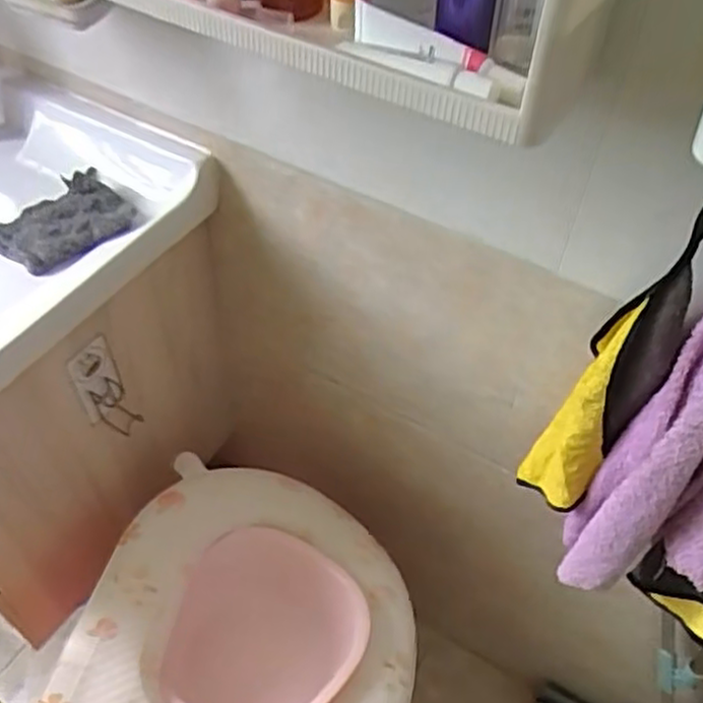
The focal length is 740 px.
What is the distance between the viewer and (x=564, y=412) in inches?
26.42

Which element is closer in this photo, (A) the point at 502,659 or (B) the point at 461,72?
(B) the point at 461,72

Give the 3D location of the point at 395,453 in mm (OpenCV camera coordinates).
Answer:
(59, 139, 988)

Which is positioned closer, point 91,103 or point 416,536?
point 91,103

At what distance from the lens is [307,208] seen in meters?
0.783

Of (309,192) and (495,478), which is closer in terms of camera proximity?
(309,192)

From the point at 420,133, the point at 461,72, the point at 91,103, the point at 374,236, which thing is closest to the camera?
the point at 461,72

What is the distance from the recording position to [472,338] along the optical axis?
2.436 feet

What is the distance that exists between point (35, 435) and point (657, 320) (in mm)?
607

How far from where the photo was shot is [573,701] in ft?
3.593

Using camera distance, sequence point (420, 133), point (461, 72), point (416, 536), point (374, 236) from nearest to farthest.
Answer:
1. point (461, 72)
2. point (420, 133)
3. point (374, 236)
4. point (416, 536)

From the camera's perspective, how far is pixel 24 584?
84.0cm

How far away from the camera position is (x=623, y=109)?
505 mm

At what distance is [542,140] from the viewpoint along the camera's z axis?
1.590ft

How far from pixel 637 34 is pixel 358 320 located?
44.3 centimetres

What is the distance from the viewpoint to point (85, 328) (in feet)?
2.518

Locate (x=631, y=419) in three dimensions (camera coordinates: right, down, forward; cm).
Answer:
(23.7, 5.9, 63.4)

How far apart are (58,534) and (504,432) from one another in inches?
21.10

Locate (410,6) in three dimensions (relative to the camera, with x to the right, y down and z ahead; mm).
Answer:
(41, -237, 544)

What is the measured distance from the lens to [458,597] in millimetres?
1143

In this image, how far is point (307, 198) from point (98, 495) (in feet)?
1.468

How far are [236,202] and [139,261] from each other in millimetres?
157

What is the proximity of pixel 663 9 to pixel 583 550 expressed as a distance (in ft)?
1.502
